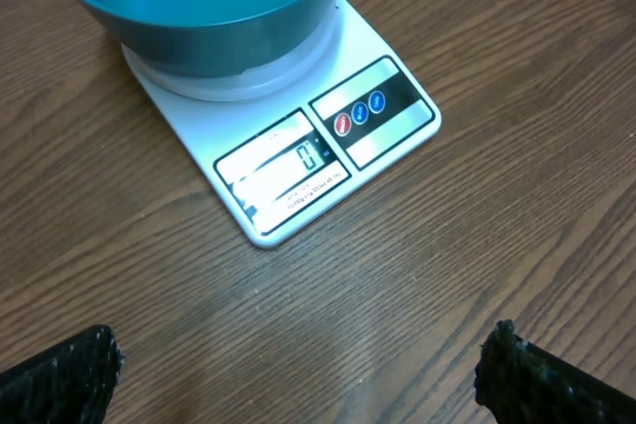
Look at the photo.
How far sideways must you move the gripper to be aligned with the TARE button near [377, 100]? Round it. 5 centimetres right
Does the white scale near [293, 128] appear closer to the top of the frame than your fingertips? yes
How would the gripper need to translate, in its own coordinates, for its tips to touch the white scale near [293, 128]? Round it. 1 centimetre left / 1 centimetre up / 17 centimetres forward
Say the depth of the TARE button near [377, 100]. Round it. 25 centimetres
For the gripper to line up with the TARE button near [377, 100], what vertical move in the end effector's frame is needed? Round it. 3 centimetres up
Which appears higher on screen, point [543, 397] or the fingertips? the fingertips
